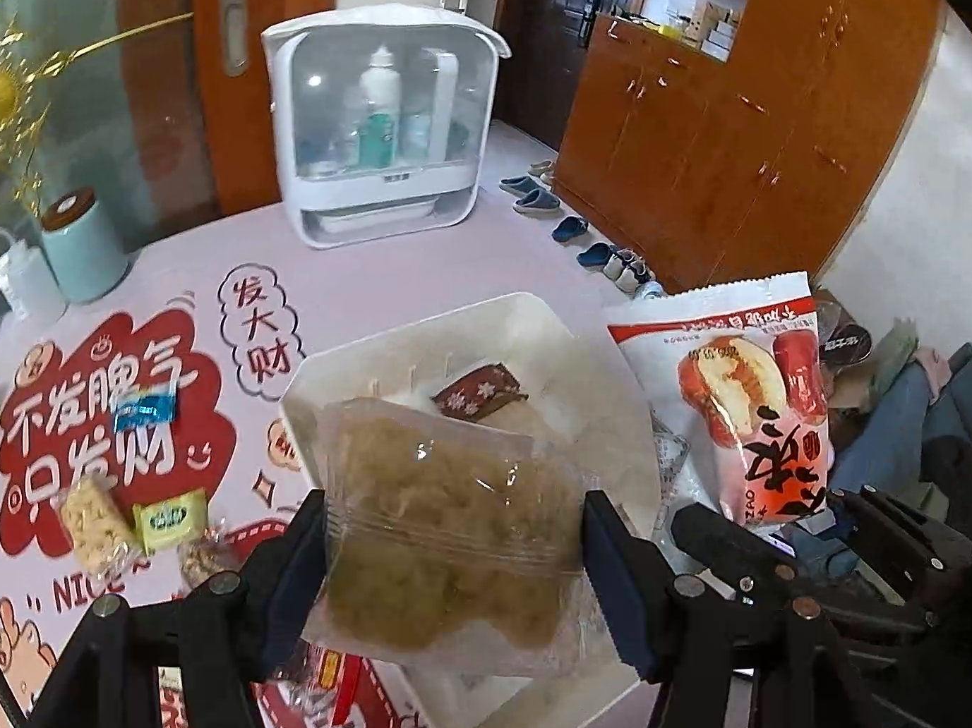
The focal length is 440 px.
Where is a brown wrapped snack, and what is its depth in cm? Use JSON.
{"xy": [478, 398], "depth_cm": 39.7}
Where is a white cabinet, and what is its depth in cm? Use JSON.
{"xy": [383, 128], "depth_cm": 44.8}
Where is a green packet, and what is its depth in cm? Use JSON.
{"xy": [171, 518], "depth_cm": 29.5}
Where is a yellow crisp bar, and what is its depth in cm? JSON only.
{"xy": [94, 530], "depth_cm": 25.8}
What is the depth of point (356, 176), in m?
0.447
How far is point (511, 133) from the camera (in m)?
2.689
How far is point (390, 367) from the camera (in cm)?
37.2
